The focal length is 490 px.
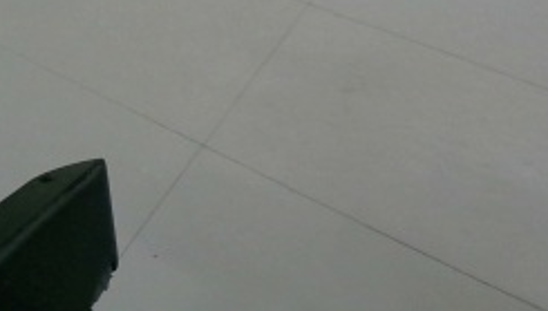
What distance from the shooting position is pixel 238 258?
0.605ft

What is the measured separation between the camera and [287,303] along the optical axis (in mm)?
174

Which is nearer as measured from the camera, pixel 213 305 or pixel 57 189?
pixel 57 189

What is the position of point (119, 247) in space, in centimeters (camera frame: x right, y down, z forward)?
(-5.9, 3.5, 19.1)

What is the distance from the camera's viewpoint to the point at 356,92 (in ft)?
0.702

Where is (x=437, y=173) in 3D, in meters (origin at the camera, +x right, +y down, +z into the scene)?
(0.066, 0.007, 0.192)

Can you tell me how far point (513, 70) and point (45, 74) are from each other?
217mm

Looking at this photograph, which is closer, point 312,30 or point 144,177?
point 144,177

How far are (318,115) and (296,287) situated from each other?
7.5cm

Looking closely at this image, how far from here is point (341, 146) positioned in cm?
20.2

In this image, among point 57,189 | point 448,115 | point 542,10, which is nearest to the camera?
point 57,189

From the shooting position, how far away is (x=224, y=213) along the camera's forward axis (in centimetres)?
19.4

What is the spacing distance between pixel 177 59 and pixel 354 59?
0.274 ft

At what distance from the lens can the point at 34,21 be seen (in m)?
0.256

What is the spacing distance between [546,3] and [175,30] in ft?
0.598

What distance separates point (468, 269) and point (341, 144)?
2.74 inches

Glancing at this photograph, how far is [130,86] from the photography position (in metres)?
0.229

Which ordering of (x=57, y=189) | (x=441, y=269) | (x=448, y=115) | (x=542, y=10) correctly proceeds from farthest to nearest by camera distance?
(x=542, y=10)
(x=448, y=115)
(x=441, y=269)
(x=57, y=189)

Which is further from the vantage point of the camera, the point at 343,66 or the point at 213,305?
the point at 343,66

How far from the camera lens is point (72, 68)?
239 mm

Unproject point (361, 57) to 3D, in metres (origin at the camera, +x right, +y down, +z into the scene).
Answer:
(0.041, -0.046, 0.223)

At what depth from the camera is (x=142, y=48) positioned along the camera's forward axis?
240mm

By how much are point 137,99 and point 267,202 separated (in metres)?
0.080
